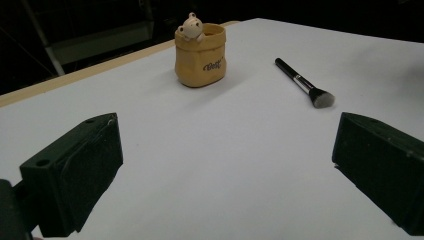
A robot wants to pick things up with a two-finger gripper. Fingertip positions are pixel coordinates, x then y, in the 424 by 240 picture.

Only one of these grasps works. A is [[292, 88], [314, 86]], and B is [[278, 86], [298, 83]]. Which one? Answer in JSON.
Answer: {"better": "A", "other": "finger_hits_object"}

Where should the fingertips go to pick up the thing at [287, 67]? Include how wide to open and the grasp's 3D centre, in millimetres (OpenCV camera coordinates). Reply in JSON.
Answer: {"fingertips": [[286, 89], [317, 83]], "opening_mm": 55, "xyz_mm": [136, -52, 329]}

